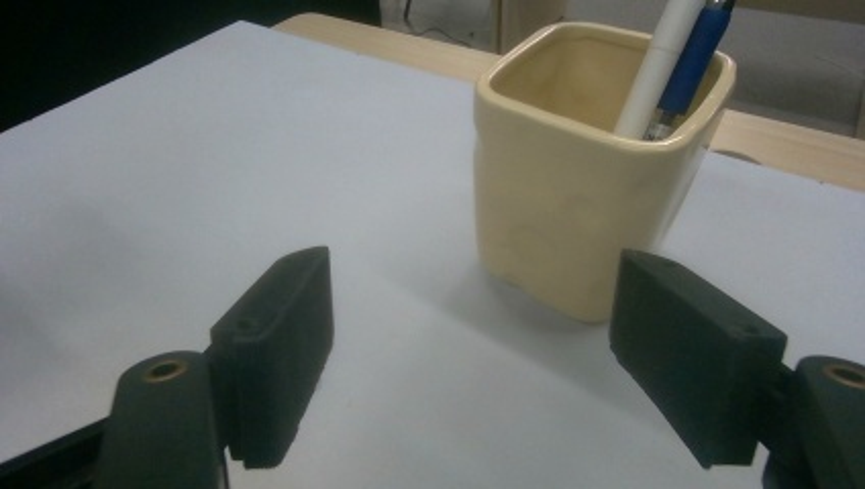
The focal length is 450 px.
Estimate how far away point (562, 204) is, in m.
0.17
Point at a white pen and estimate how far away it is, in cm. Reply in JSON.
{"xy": [653, 70], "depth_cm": 17.7}
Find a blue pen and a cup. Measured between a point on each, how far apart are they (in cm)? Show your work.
Blue pen: pixel (700, 51), depth ≈ 17.1 cm
Cup: pixel (570, 204), depth ≈ 17.0 cm
Offset across the image ≈ 7.9 cm
Depth offset = 17.1 − 17.0 = 0.1 cm
Distance = √(offset across the image² + depth offset²) = √(7.9² + 0.1²) = 7.9 cm
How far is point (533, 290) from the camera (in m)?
0.23
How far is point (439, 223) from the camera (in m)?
0.28
